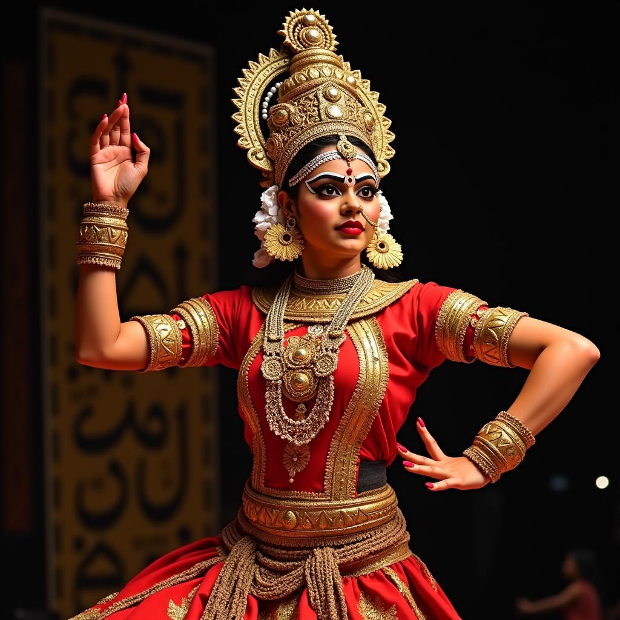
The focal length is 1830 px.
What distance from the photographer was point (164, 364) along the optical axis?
14.7 ft

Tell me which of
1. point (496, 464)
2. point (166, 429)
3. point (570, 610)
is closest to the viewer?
point (496, 464)

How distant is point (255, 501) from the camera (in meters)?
4.36

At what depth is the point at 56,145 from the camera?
7.89 meters

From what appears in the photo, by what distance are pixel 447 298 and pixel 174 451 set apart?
4292 millimetres

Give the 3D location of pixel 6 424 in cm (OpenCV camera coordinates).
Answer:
(-126, 48, 764)

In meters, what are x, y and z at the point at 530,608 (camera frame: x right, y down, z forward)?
(0.84, 1.13, 6.95)

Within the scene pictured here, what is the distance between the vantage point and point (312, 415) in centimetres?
421

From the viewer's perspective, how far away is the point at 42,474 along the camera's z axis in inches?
306

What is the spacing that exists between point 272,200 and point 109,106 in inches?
147

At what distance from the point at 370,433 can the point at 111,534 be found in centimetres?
405

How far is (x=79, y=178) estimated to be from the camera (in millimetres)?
8009

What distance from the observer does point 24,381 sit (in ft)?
25.3

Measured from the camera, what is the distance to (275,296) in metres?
4.59

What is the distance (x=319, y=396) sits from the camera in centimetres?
422

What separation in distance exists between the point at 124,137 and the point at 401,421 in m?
0.96

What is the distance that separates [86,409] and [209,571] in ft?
12.5

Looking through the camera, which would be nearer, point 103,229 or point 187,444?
point 103,229

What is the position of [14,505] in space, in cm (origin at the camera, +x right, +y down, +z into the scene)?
(-123, 81, 761)

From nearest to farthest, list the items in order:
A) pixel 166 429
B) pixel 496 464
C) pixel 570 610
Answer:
pixel 496 464
pixel 570 610
pixel 166 429

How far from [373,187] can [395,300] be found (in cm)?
28

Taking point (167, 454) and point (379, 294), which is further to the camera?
point (167, 454)

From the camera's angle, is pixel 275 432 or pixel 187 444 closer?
pixel 275 432
